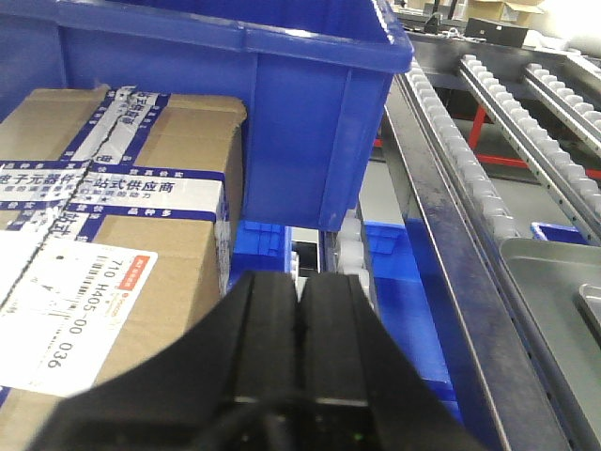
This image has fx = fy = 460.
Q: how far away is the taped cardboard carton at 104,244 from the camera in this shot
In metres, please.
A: Roughly 0.229 m from the viewpoint.
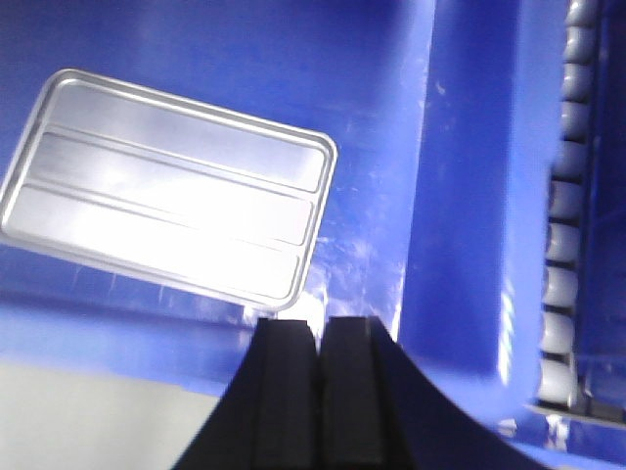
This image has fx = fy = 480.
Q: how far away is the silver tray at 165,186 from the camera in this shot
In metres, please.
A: Roughly 0.361 m from the viewpoint.
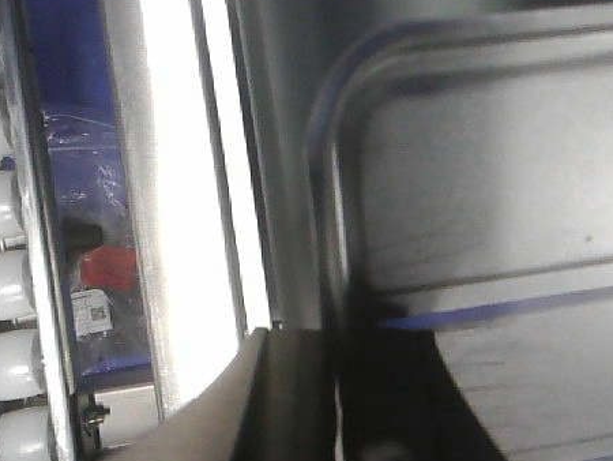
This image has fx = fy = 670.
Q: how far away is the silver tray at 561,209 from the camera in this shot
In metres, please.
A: Roughly 0.122 m from the viewpoint.
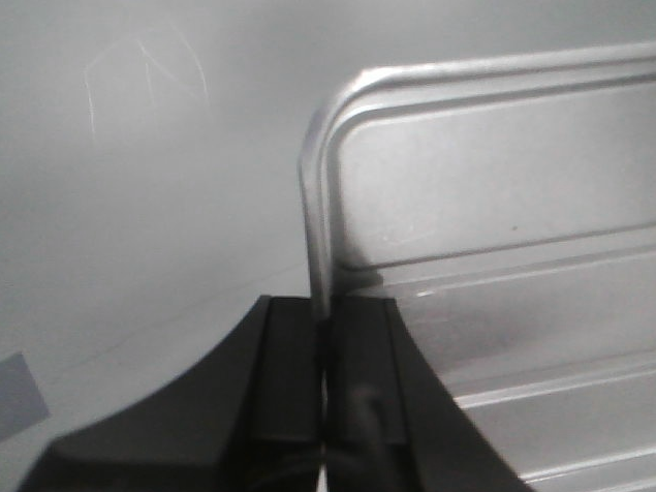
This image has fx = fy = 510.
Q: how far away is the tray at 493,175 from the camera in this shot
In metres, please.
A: Roughly 0.125 m from the viewpoint.
